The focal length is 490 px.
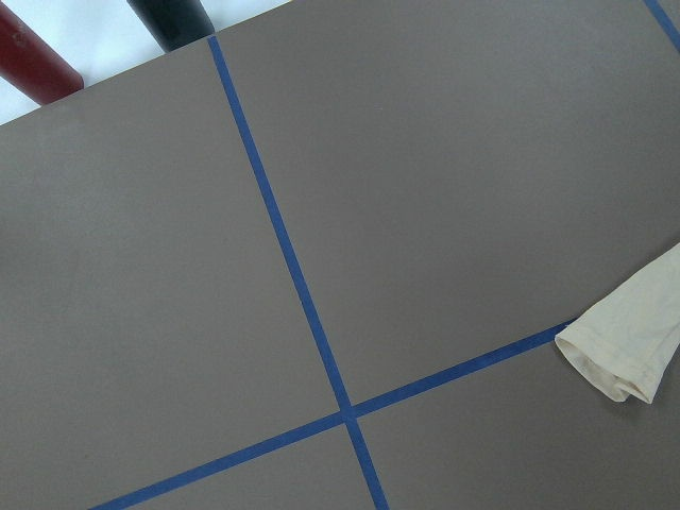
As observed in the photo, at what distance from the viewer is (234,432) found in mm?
417

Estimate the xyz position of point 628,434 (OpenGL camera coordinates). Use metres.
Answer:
(0.222, -0.136, -0.380)

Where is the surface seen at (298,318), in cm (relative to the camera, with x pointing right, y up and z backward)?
(-3.7, -5.3, -43.2)

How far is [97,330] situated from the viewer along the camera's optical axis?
0.45m

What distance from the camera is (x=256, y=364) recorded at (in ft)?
1.40

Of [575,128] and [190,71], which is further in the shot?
[190,71]

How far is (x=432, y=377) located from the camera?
407mm

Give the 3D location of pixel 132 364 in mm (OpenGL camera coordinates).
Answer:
(-186, -95, -440)

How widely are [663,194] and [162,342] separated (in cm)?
45.3

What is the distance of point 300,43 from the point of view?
0.49 metres

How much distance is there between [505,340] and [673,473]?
0.506 ft

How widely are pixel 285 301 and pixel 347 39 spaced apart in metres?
0.27

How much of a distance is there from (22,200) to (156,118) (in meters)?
0.16

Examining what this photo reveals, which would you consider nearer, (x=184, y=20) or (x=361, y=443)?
(x=361, y=443)

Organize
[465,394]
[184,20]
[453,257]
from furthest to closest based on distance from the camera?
[184,20], [453,257], [465,394]

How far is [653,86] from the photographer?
44.1 centimetres

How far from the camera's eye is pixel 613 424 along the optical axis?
38.3 cm

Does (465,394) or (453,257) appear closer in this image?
(465,394)

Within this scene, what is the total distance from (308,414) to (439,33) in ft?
1.23

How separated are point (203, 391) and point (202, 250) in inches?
4.99

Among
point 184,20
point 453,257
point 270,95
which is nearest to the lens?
point 453,257

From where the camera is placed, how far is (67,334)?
0.45 m

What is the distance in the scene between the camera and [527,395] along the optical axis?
0.40 m
